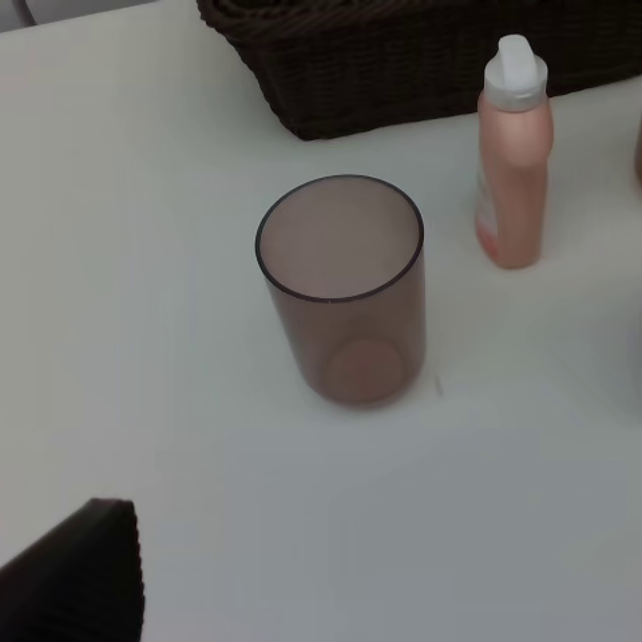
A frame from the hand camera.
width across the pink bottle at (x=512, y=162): 3 centimeters.
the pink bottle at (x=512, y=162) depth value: 39 centimeters.
